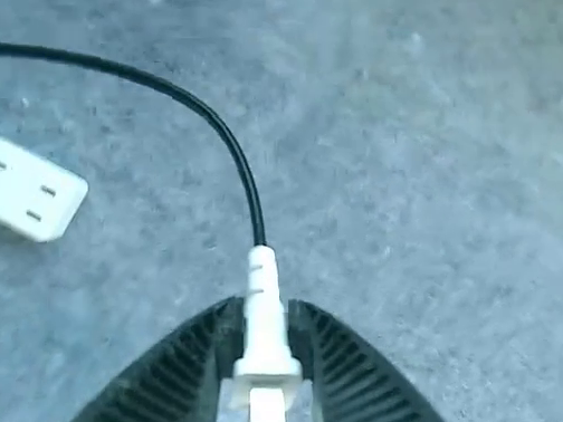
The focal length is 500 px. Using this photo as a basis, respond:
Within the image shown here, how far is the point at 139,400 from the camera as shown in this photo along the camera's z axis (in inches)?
3.55

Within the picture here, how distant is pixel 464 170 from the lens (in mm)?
253

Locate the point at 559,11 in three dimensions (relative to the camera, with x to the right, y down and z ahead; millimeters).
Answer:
(143, -103, 261)

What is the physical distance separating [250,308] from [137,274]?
125mm

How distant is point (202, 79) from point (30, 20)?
7.8cm

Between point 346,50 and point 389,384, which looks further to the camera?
point 346,50

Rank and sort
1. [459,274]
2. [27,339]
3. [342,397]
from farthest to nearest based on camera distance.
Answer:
[459,274], [27,339], [342,397]

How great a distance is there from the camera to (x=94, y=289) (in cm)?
23.1

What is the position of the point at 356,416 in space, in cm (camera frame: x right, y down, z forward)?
(1.3, 3.6, 8.6)

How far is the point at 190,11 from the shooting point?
0.778ft

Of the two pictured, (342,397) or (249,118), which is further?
(249,118)

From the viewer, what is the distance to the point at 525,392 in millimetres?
258

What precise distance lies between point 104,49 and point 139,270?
3.99 inches

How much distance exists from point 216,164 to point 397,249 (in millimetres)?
97

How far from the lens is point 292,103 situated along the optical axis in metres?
0.24

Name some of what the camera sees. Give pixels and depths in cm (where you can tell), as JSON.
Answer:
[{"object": "white two-prong plug", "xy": [259, 341], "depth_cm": 11.4}, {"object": "black cord", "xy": [215, 123]}]

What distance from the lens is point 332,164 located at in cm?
24.4

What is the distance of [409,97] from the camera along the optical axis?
249 mm
